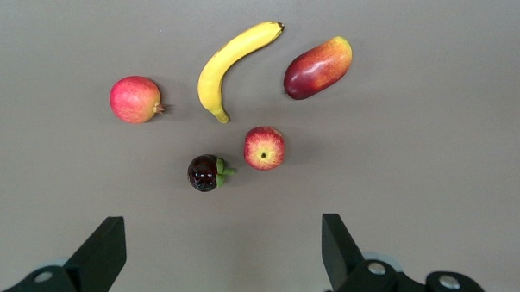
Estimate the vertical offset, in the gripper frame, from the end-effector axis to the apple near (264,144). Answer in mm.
The up/down move of the end effector in its own frame that lines it up with the apple near (264,144) is 45 mm down.
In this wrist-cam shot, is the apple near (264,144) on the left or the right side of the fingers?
My answer: right.
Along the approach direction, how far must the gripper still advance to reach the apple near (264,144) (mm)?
About 363 mm, forward only.
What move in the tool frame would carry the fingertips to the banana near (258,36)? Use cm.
You'd move 2.8 cm right, 12.4 cm up and 37.1 cm forward.
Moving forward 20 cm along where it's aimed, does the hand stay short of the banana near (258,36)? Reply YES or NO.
YES
